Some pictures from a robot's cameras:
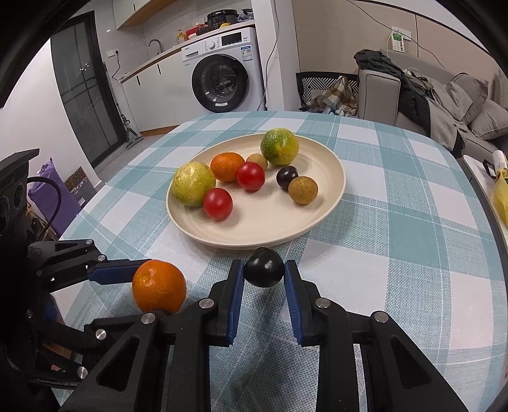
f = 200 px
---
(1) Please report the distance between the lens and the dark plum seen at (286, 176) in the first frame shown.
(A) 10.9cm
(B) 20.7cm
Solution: B
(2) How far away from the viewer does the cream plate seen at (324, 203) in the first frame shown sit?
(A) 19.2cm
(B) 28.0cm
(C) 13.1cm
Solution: A
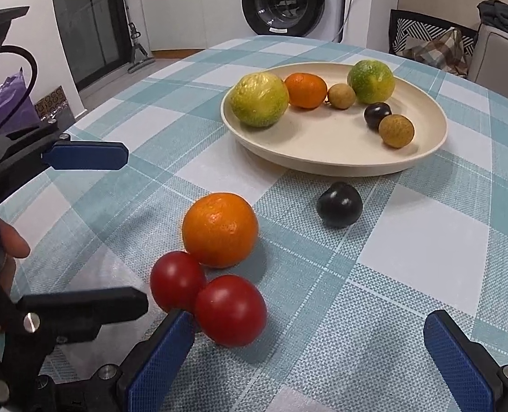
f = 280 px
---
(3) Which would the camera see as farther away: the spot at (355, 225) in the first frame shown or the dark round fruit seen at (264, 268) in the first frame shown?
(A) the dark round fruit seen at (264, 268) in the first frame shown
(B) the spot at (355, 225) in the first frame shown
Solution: B
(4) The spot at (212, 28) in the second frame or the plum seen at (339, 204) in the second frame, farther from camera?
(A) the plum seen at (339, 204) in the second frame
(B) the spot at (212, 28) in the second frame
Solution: B
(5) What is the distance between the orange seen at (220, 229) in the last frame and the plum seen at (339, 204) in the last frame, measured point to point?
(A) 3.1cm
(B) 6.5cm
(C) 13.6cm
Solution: B
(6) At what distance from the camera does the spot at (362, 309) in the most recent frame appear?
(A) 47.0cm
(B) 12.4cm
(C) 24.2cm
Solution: B
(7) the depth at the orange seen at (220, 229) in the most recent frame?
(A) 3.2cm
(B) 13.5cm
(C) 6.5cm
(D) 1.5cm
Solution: B
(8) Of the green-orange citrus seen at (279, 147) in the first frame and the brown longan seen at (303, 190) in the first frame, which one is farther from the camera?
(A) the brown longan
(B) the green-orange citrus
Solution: B
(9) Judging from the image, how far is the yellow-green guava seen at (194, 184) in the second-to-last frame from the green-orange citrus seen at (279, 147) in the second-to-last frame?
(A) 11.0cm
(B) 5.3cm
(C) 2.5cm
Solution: A
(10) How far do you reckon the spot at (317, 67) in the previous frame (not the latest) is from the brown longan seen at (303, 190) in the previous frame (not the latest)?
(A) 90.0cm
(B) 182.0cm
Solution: B
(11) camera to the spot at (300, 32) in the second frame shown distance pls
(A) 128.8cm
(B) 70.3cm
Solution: A
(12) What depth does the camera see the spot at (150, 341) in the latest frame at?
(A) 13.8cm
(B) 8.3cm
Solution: B
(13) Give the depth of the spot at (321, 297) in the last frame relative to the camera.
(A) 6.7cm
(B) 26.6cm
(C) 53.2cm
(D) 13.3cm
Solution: D
